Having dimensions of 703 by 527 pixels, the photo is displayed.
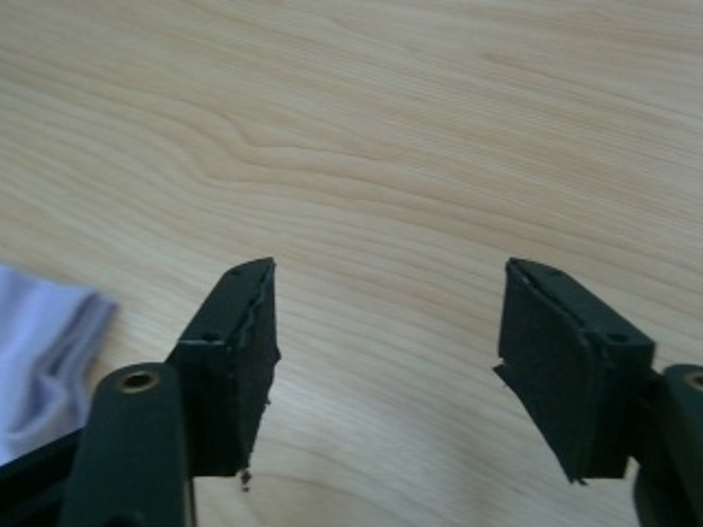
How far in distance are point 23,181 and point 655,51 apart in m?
0.304

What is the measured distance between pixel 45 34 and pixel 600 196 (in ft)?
1.070

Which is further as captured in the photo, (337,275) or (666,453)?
(337,275)

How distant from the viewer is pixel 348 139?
0.211m

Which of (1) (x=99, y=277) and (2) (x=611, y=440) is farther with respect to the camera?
(1) (x=99, y=277)

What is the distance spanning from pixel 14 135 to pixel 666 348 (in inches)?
11.44

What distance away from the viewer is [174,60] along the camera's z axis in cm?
26.1

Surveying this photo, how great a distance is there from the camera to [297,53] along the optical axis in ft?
0.837

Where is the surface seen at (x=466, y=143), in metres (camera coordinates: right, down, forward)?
(0.049, -0.051, 0.204)

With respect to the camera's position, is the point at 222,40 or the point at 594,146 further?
the point at 222,40

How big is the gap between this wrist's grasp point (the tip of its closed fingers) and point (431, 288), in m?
0.054

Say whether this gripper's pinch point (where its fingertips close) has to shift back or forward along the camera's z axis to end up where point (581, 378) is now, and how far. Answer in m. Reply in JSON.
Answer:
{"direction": "back", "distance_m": 0.040}

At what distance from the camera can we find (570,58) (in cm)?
23.4

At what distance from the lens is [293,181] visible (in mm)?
198

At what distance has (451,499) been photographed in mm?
124

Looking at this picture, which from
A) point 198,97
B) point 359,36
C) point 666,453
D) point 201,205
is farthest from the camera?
point 359,36

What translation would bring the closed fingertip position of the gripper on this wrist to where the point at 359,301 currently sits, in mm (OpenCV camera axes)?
(-6, 7, 49)

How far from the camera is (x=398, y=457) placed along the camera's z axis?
0.432 ft

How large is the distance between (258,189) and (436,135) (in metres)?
0.080

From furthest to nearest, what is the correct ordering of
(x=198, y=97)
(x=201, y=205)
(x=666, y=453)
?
(x=198, y=97) > (x=201, y=205) > (x=666, y=453)

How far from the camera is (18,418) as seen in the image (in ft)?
0.461

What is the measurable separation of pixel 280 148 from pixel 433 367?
12.0 cm

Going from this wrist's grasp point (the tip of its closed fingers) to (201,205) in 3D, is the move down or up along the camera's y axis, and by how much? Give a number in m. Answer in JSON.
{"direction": "up", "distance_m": 0.030}

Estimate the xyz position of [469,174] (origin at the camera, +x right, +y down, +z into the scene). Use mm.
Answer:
(47, -36, 193)

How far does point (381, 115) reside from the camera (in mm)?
219

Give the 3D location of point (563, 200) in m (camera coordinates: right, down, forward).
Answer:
(0.080, -0.024, 0.181)
